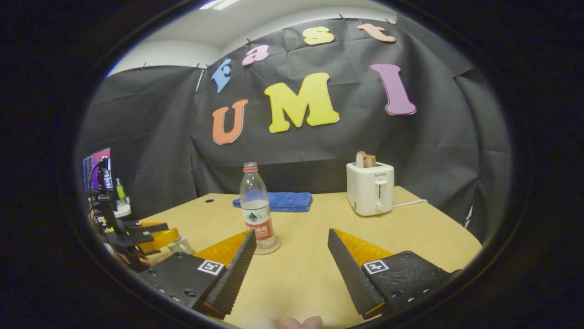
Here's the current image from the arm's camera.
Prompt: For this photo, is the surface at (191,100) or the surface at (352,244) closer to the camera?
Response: surface at (352,244)

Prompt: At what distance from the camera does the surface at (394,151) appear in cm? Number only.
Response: 44.2

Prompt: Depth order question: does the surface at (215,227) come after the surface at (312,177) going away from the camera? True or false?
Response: false

